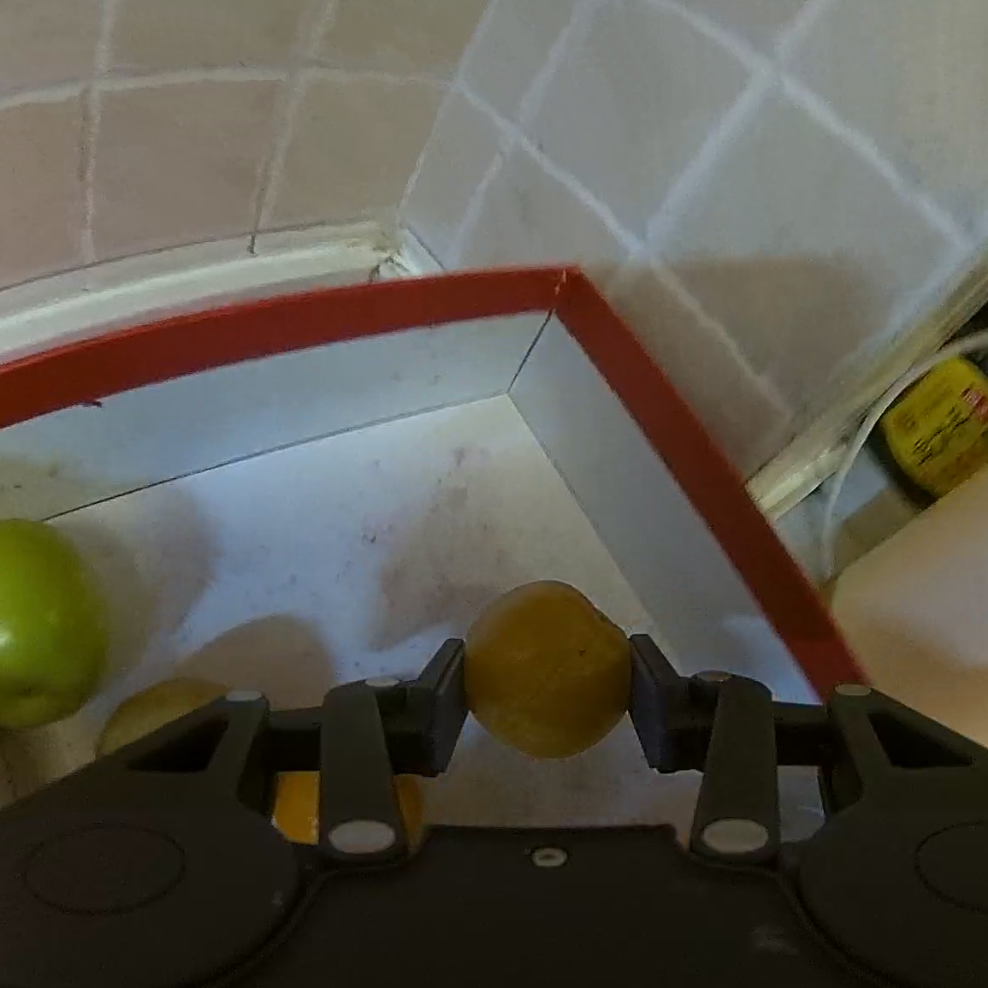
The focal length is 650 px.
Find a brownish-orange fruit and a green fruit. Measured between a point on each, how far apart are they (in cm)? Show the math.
Brownish-orange fruit: pixel (547, 662), depth ≈ 12.8 cm
Green fruit: pixel (20, 631), depth ≈ 10.4 cm
Gap across the image ≈ 11.6 cm
Depth gap = 12.8 - 10.4 = 2.4 cm
Straight-line distance = sqrt(gap across the image^2 + depth gap^2) = sqrt(11.6^2 + 2.4^2) = 11.8 cm
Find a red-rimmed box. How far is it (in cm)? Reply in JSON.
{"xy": [257, 411], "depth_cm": 18.1}
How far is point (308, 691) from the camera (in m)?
0.169
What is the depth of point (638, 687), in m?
0.125
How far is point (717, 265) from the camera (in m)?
0.189
